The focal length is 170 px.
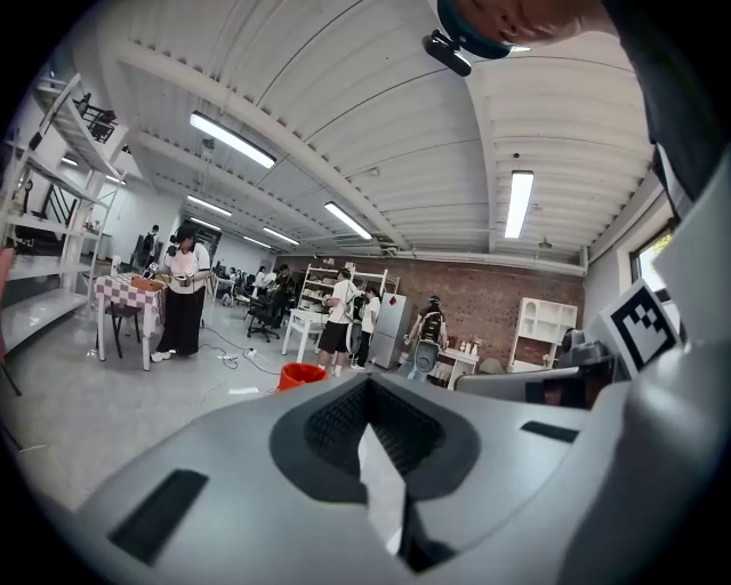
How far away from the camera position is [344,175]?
220.0cm

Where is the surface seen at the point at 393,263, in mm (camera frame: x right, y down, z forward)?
(683, -663, 4181)

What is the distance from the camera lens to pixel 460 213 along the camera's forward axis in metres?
2.353

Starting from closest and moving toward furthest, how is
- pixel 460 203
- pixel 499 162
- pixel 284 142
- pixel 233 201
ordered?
pixel 499 162 < pixel 284 142 < pixel 460 203 < pixel 233 201

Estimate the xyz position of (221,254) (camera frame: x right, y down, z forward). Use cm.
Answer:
(-433.4, -107.9, 422.3)

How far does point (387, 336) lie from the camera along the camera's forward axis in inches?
126.22

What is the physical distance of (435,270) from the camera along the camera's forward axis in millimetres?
3570

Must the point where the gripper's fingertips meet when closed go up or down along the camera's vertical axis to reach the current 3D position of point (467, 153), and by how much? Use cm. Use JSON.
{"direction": "up", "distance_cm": 145.9}

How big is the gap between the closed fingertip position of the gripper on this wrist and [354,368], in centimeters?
293.9

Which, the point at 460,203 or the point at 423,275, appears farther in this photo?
the point at 423,275

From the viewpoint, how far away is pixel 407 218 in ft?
9.777

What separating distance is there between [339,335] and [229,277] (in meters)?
4.508

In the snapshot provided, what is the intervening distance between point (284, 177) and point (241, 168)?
84.5 cm

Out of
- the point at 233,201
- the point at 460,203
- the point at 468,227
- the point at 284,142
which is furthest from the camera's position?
the point at 233,201

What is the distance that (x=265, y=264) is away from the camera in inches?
200.15

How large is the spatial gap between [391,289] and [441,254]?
139.5 centimetres

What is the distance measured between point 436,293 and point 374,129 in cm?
301.9

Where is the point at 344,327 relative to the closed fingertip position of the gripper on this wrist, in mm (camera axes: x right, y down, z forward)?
(-281, 423, 2050)

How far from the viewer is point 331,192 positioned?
269.2 centimetres

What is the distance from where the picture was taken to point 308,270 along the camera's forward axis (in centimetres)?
511.9

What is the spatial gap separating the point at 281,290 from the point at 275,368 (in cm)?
149.0

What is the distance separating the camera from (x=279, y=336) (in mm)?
3262

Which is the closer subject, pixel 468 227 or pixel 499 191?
pixel 499 191

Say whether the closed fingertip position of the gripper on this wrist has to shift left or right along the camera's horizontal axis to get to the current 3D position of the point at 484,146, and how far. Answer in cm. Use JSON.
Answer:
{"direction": "right", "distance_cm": 98.9}

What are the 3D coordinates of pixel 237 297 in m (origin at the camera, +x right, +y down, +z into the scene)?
(-3.273, 0.191, 3.793)

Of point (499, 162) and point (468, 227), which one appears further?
point (468, 227)

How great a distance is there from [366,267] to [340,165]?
2.843 meters
